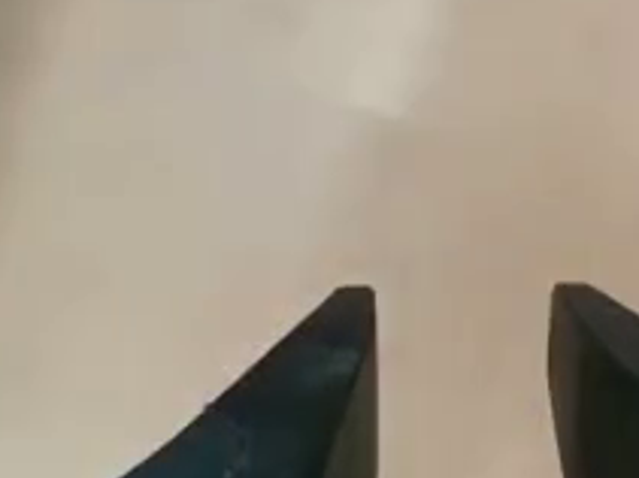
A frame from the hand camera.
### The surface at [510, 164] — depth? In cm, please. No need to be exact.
24 centimetres

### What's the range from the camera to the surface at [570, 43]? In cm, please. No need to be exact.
23 centimetres

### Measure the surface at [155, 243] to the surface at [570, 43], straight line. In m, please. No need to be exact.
0.12 metres

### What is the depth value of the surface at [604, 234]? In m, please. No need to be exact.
0.24 metres

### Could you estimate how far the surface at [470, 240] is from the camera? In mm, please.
241 millimetres

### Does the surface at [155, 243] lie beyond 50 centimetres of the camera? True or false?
false

